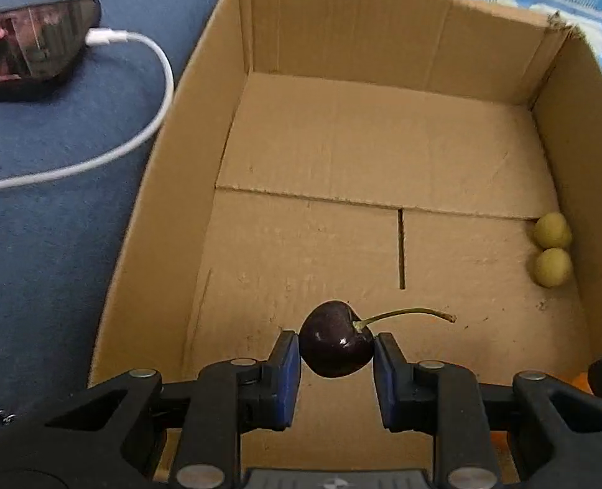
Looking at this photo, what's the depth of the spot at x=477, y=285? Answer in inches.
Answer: ~11.8 in
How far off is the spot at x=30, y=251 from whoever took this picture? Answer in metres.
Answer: ~0.184 m
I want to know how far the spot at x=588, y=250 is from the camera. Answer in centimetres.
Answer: ~28.4 cm
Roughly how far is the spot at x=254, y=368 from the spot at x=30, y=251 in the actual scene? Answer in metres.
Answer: ~0.139 m
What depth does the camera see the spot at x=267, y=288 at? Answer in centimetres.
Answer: ~29.8 cm
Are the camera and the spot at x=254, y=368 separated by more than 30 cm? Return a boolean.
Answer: false
